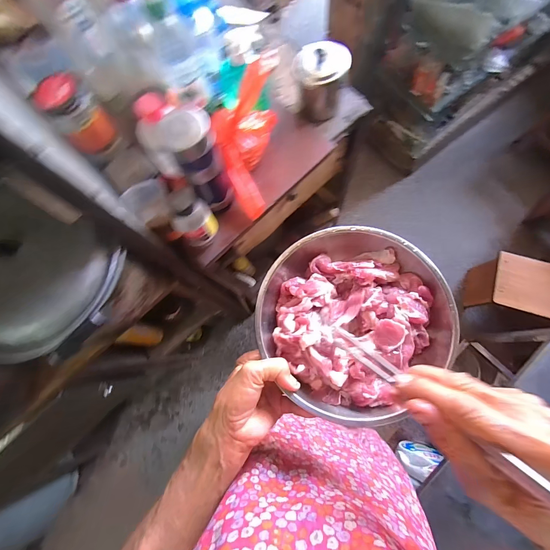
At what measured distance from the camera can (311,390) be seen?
0.31 meters

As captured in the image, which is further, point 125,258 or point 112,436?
point 112,436

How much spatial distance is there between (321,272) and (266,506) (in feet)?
0.75

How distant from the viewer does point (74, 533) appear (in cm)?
108.6

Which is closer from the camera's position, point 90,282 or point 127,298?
point 90,282

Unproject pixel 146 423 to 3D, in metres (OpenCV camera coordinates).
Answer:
(-0.526, 0.609, 1.199)

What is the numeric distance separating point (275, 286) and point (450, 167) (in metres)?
1.48

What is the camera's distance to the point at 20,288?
39.0 cm

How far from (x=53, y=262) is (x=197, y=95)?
342mm

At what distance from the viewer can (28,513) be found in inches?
36.14

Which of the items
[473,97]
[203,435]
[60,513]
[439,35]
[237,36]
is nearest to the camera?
[203,435]

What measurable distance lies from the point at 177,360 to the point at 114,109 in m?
0.99

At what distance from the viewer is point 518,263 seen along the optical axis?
3.429 feet

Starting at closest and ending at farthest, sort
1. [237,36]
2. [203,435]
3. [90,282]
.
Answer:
[203,435] → [90,282] → [237,36]

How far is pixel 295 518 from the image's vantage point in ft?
0.75

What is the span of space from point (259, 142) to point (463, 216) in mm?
1302

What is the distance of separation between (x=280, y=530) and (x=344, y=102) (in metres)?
0.67

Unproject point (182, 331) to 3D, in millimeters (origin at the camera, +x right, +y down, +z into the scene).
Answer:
(-291, 178, 920)

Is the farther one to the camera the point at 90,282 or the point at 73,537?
the point at 73,537

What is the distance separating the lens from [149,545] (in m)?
0.27

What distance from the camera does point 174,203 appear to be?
0.41 meters

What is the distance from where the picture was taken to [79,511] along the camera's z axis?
3.621 feet

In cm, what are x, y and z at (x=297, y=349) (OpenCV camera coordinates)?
(2.3, 7.7, 30.4)
